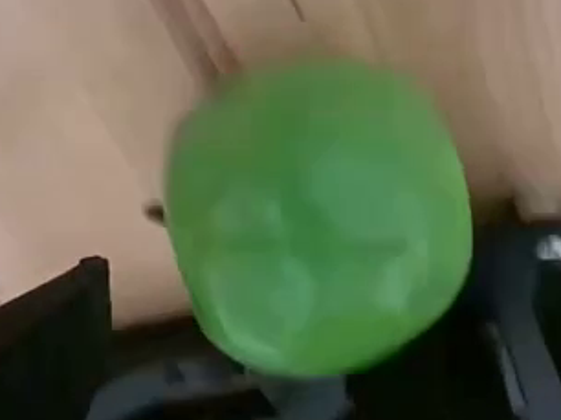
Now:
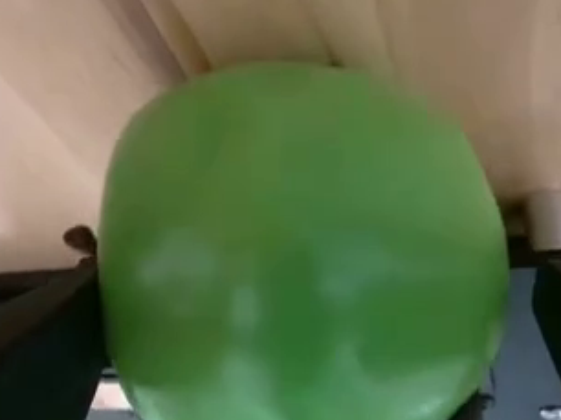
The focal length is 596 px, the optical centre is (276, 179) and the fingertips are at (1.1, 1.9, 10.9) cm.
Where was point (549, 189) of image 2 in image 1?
[530, 181]
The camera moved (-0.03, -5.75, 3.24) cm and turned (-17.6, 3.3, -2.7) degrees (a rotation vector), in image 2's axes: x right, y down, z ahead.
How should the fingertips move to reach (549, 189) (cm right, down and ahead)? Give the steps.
Same point in image 1: (530, 181)
Lens distortion: small
Corrected for the turn = (530, 181) rotated by (17.6, -3.3, 2.7) degrees = (504, 6)
Parallax in y = 6 − 189 = -183 px
Pixels from centre = 6 − 179 = -173 px
Depth = (focal length × move down − pixels from centre × move ahead) ÷ parallax = (596 × (-5.75) − (-173) × 3.24) ÷ (-183) = (-3427 − (-560.52)) ÷ (-183) = -2866.48 ÷ (-183) = 15.7 cm
Right of the camera = (x − centre x) × depth ÷ focal length = (549 − 276) × 15.7 ÷ 596 = 7.2 cm
Down from the camera = (y − centre y) × depth ÷ focal length = (189 − 179) × 15.7 ÷ 596 = 0.3 cm
Offset = (right, down, depth) − fingertips = (7.2, 0.3, 15.7) − (1.1, 1.9, 10.9) = (6.1, -1.6, 4.8) cm
Would closing now pinch that exact spot? no
